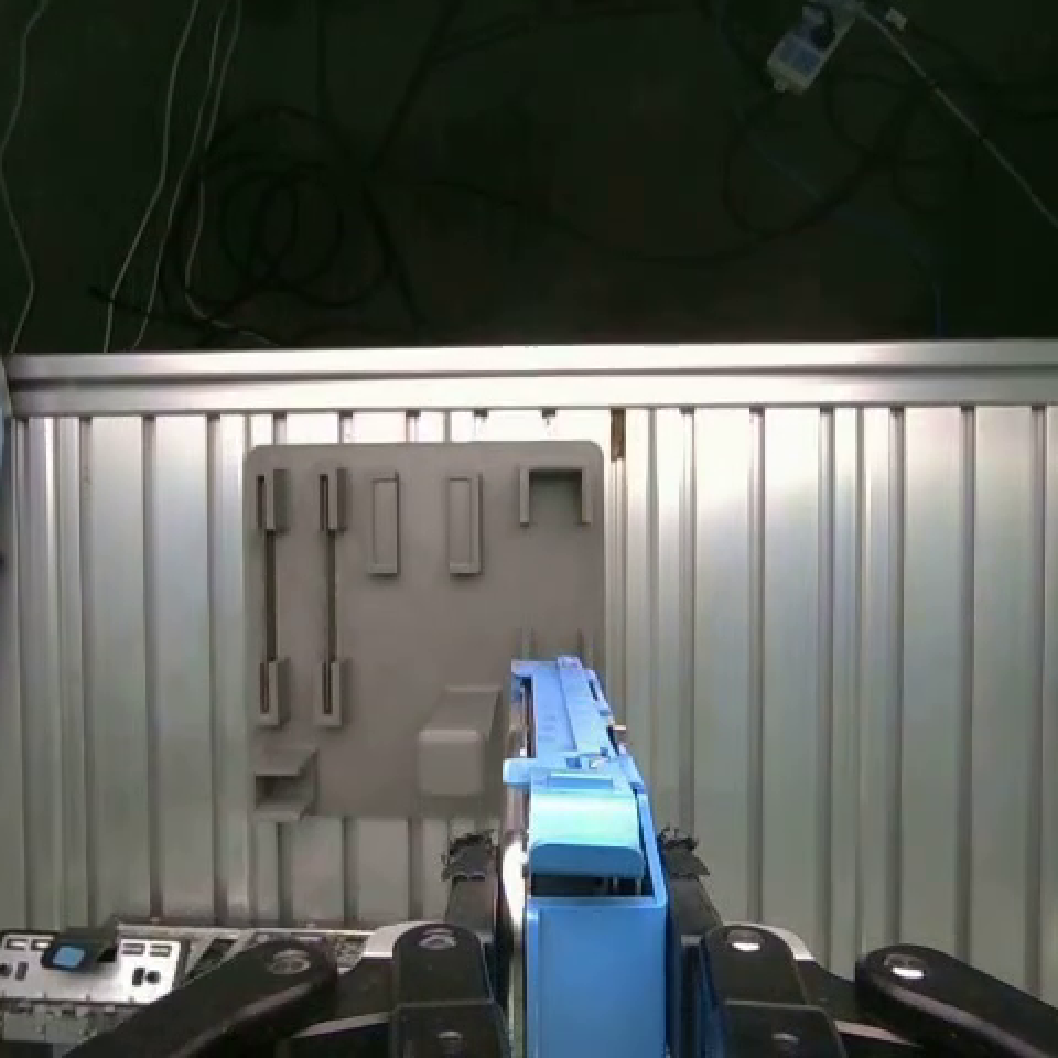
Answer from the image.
Q: Can you estimate how wide the grey slotted holder plate at (426, 629) actually is? Use centimeters.
A: 20 cm
Q: I'd like the distance from the camera to the ribbed metal table at (900, 664). Use centimeters.
A: 50 cm
Q: Quick one: depth of the grey slotted holder plate at (426, 629)? Use centimeters.
A: 50 cm
Q: From the camera, how far is the disk at (567, 739)? Use centimeters.
A: 18 cm
